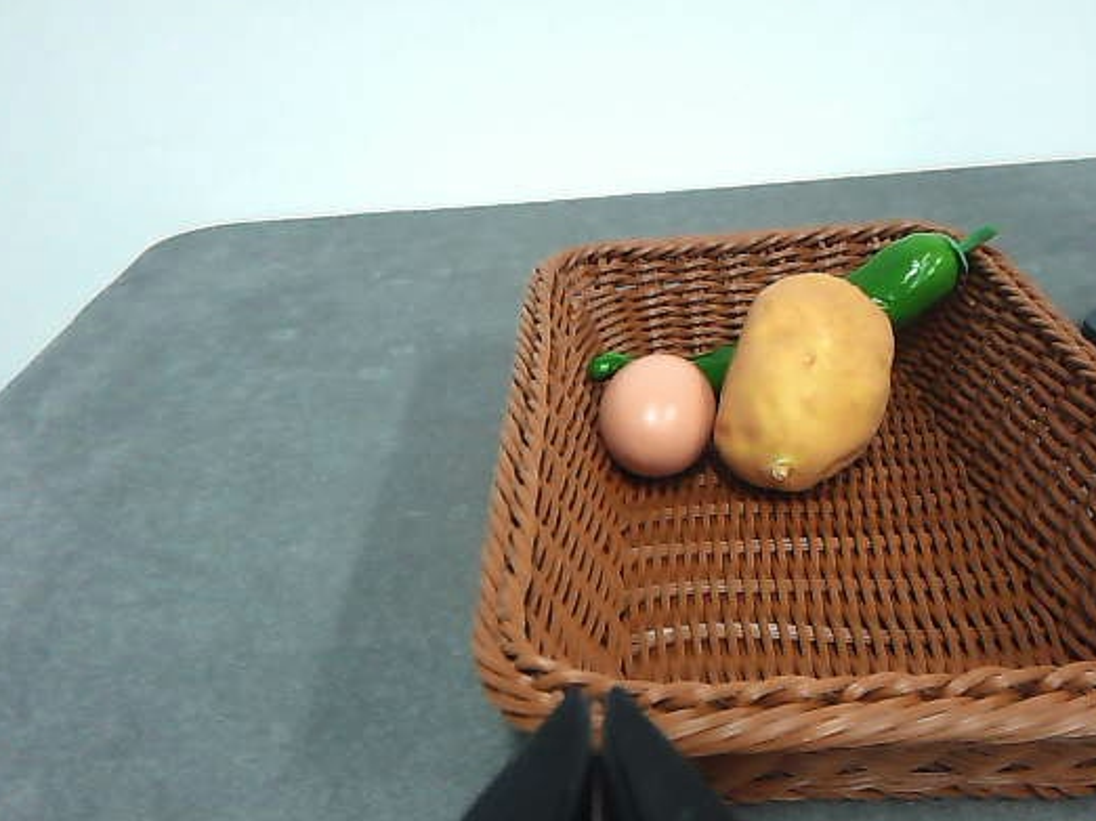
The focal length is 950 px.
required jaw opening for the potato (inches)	2.1
